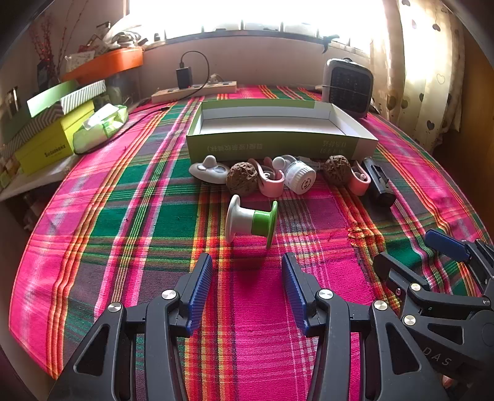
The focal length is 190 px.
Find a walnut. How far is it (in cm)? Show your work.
Pixel: (242, 174)
Edges: (241, 196), (242, 162)
Apparent span = √((242 − 241)² + (196 − 162)²) = 34 px
Real span ≈ 2.9 cm
Depth = focal length × real span ÷ apparent span = 190 × 2.9 ÷ 34 = 16.2 cm
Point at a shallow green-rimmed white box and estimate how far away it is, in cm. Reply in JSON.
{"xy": [323, 135], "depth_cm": 19.0}
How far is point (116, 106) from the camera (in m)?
0.33
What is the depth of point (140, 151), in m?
0.24
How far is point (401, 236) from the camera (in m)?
0.14
